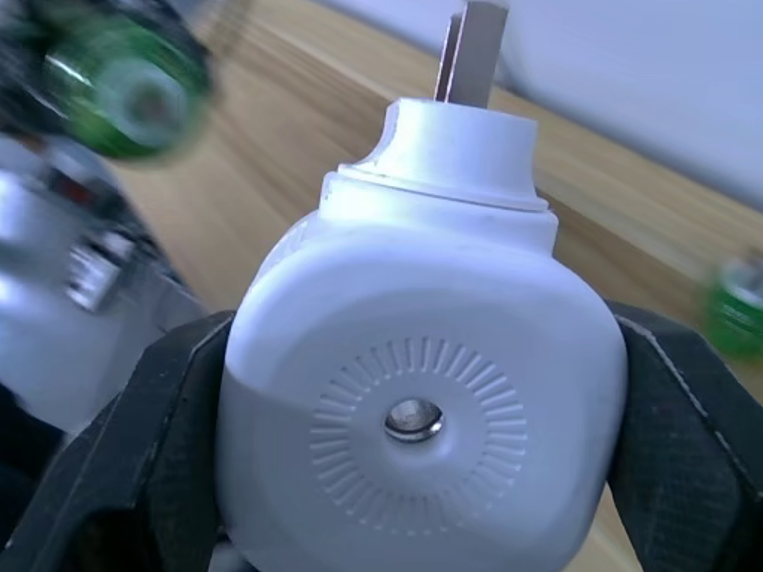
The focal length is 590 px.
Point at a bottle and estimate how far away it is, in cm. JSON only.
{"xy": [426, 374], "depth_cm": 7.7}
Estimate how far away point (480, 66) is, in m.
0.086
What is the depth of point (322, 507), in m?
0.081
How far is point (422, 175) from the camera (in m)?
0.080
